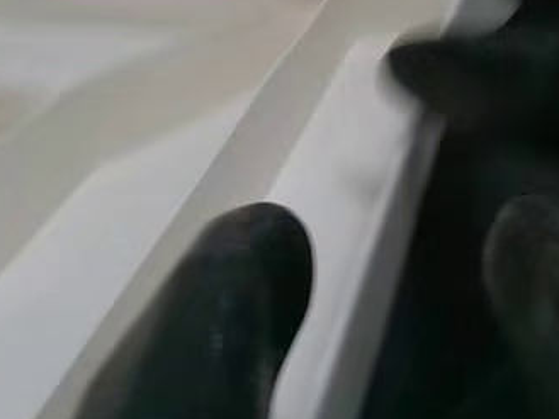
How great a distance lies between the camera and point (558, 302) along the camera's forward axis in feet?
0.238

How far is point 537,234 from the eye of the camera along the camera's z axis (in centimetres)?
8.3

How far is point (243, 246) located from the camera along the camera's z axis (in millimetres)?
82

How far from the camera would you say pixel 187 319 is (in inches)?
2.67

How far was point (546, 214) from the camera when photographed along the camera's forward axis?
0.084 metres

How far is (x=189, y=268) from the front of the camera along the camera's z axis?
77 millimetres

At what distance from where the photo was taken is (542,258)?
0.079 metres

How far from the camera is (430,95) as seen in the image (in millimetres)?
162

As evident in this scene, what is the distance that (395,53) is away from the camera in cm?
16.8
